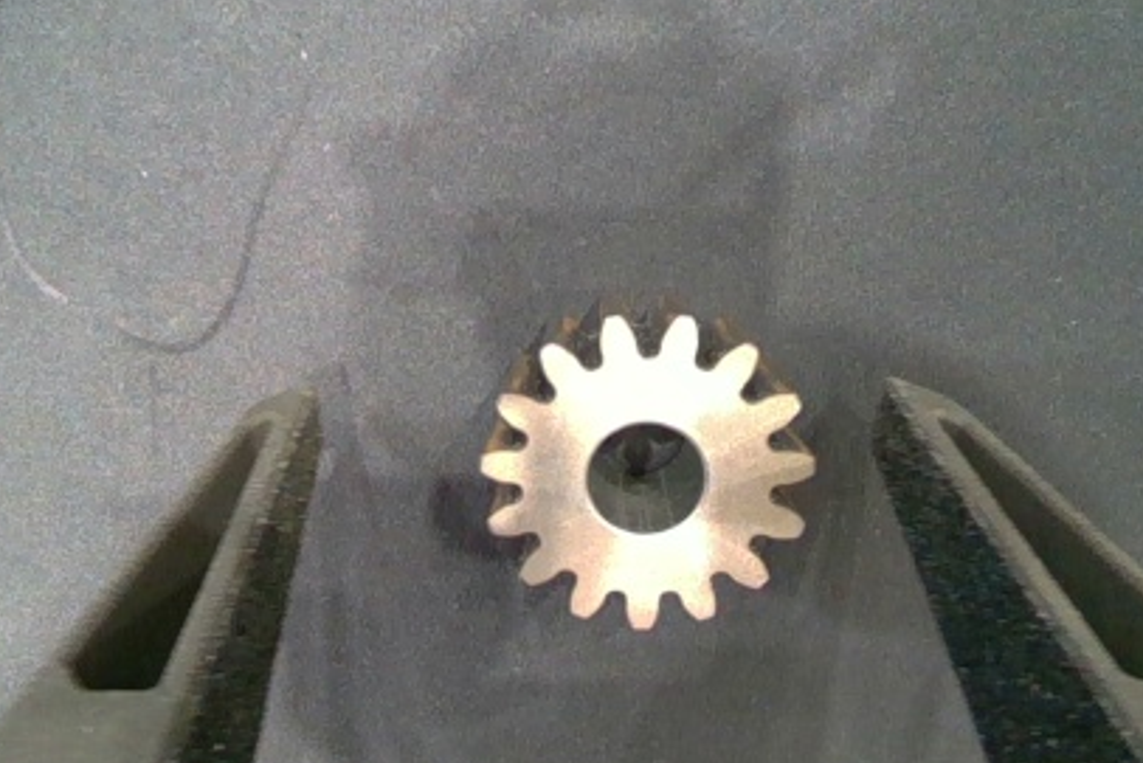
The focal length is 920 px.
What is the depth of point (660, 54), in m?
0.124
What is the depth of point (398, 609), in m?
0.152
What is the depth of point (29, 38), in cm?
13.0
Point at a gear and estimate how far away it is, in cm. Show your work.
Location: (643, 463)
Endpoints: (497, 433), (776, 499)
Size in pixels = sqrt((776 - 497)^2 + (499 - 433)^2) = 287 px
Real size ≈ 3.6 cm
Depth = focal length * real size / size in pixels = 920 * 3.6 / 287 = 11.5 cm
